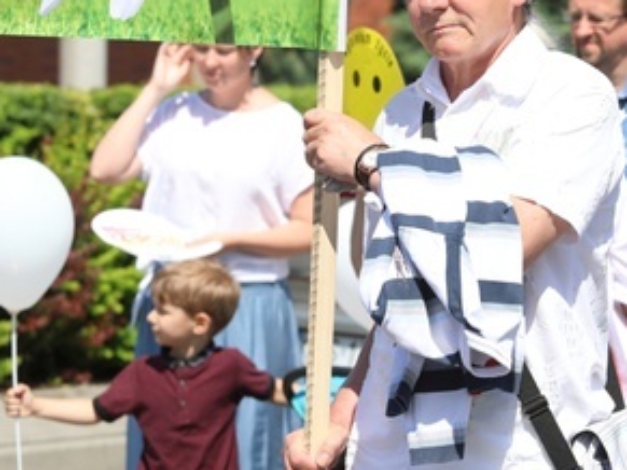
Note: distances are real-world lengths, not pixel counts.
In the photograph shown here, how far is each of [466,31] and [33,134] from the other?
1656cm

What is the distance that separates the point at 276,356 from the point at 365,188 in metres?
5.78

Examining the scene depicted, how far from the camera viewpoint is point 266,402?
482 inches

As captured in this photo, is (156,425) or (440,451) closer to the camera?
(440,451)

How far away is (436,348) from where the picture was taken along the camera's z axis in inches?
260

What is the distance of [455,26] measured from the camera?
22.8 ft

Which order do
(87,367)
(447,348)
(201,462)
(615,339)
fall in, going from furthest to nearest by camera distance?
(87,367)
(201,462)
(615,339)
(447,348)

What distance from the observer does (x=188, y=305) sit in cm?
1139

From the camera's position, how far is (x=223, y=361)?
11517mm

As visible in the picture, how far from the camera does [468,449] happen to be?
6817 millimetres

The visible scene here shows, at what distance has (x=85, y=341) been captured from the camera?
2170 cm

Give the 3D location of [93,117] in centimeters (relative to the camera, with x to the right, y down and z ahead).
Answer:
(-135, -72, 2397)

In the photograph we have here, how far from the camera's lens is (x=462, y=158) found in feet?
22.0

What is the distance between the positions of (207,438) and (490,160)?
15.3 ft

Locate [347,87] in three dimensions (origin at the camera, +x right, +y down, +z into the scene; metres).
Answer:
(0.07, -0.32, 8.43)

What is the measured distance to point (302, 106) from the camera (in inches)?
1173

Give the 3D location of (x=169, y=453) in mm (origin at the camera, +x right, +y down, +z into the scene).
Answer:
(-417, 631, 11281)

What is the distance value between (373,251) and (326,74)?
70cm

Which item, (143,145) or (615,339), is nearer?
(615,339)

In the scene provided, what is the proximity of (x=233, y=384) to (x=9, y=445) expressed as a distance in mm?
6898

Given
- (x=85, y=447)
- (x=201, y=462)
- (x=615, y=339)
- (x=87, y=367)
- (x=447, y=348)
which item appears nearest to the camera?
(x=447, y=348)

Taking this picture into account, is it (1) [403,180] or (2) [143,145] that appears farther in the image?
(2) [143,145]

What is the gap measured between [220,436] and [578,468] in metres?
4.56
